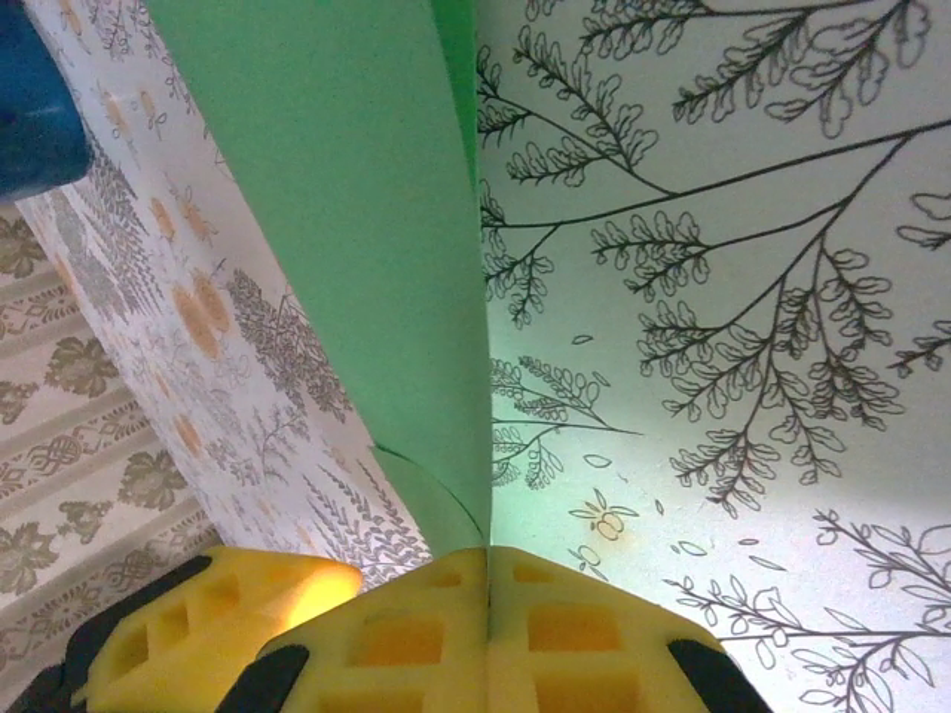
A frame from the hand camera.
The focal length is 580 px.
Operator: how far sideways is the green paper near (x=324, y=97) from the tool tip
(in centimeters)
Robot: 3.1 left
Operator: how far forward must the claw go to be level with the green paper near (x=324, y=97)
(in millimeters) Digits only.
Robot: 52
